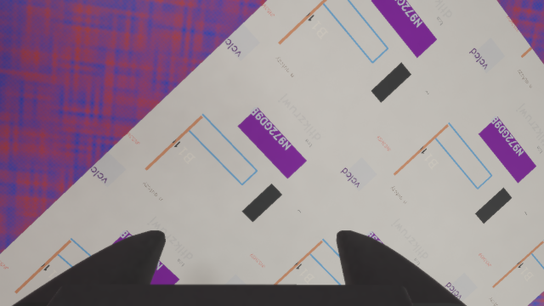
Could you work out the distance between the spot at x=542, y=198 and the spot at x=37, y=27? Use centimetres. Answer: Best guess: 25.7cm.
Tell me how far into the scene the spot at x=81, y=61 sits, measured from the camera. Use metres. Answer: 0.152m, roughly.
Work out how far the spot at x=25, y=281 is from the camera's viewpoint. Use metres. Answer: Its depth is about 0.162m.
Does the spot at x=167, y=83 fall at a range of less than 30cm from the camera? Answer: yes
